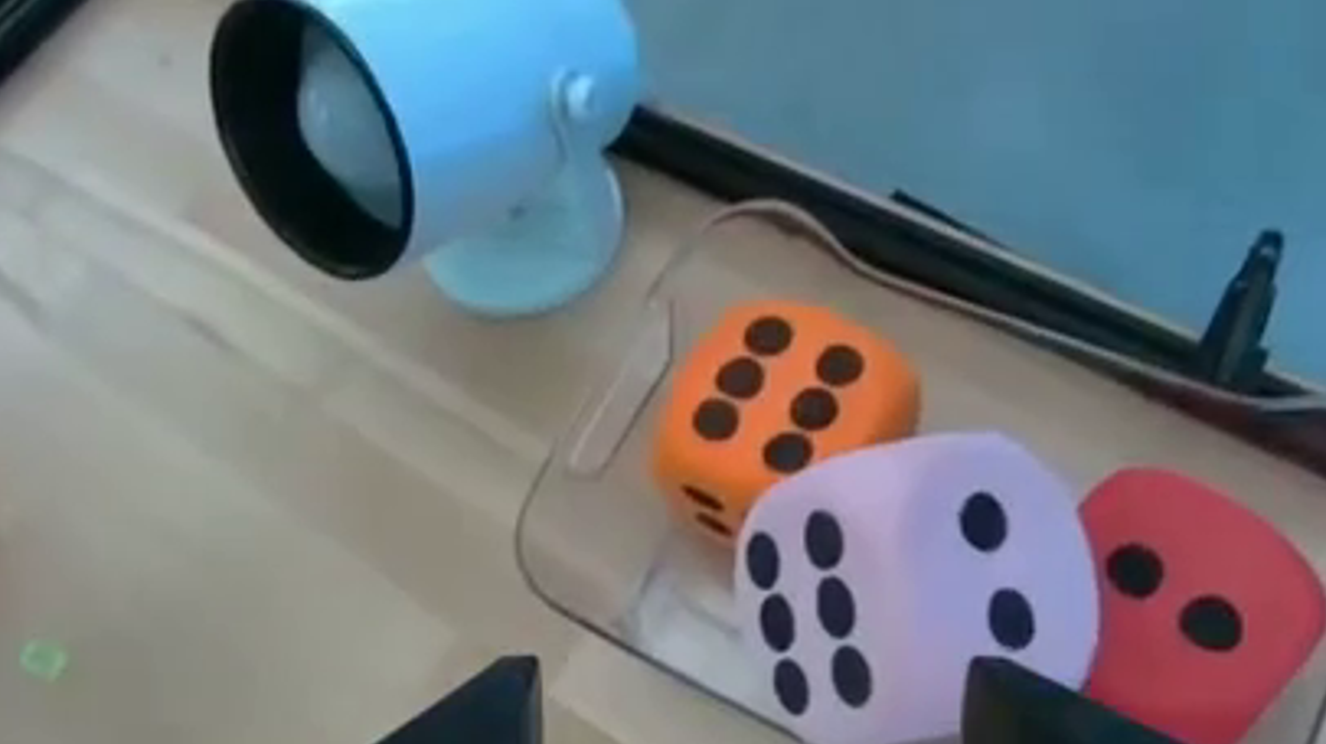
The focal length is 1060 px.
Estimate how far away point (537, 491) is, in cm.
48.2
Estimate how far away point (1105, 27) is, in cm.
161.1
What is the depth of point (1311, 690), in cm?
39.0
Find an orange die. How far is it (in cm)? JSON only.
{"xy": [792, 393], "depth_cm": 38.1}
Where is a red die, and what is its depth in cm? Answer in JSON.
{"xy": [1213, 595], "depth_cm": 33.1}
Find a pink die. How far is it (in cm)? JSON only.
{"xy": [916, 559], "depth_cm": 28.4}
